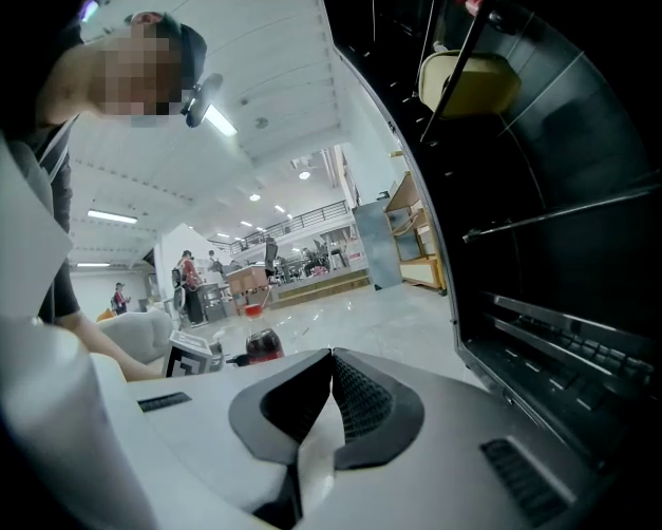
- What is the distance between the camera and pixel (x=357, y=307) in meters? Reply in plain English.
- Looking through the camera, pixel (x=357, y=307) is about 1.07 m away.
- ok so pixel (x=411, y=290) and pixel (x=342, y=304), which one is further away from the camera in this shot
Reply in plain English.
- Comparing how far pixel (x=411, y=290) and pixel (x=342, y=304) are from the camera, the farther is pixel (x=342, y=304).
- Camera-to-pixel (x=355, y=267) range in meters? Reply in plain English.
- The camera sees pixel (x=355, y=267) at a depth of 2.41 m.
